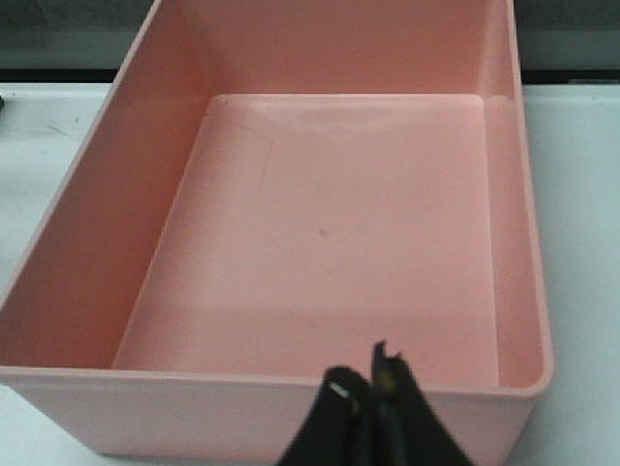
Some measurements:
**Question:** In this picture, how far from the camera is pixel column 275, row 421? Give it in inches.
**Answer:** 11.9 inches

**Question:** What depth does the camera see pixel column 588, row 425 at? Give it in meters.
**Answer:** 0.343 meters

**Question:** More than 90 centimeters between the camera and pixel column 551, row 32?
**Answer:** no

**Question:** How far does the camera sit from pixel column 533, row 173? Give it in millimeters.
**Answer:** 464 millimeters

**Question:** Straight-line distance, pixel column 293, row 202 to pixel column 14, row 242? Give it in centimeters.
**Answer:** 19.1 centimeters

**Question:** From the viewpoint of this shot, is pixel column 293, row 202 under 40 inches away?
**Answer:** yes

